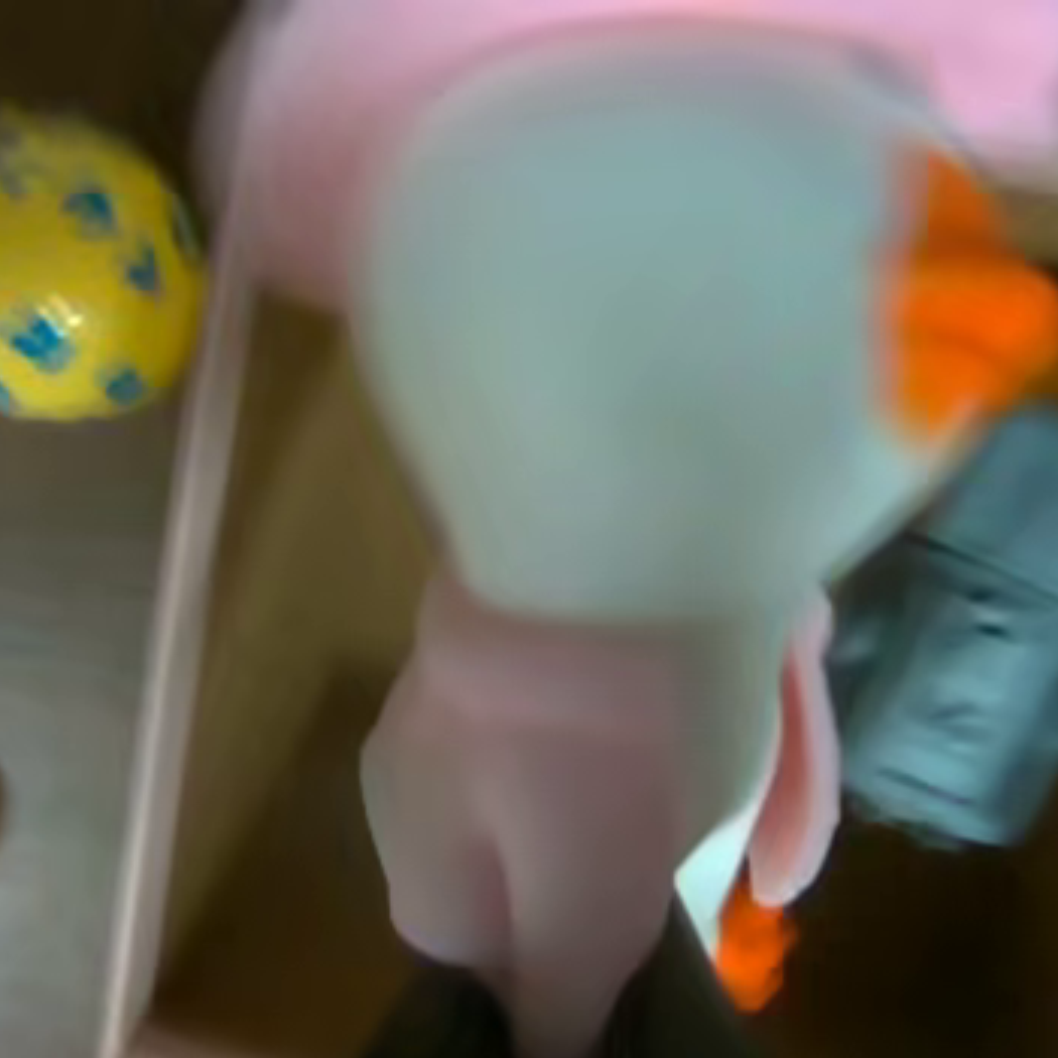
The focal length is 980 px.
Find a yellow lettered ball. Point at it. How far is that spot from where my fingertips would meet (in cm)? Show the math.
Where the fingertips would meet: pixel (530, 900), depth ≈ 9.5 cm
Yellow lettered ball: pixel (46, 270), depth ≈ 20.6 cm
Forward = object depth − fingertip depth = 20.6 − 9.5 = 11.1 cm
Right of the fingertips ≈ -10.2 cm
Down from the fingertips ≈ -9.2 cm
Distance = √(forward² + right² + down²) = √(11.1² + (-10.2)² + (-9.2)²) = 17.7 cm
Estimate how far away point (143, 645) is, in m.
0.276
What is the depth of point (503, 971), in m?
0.068
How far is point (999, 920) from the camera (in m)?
0.252
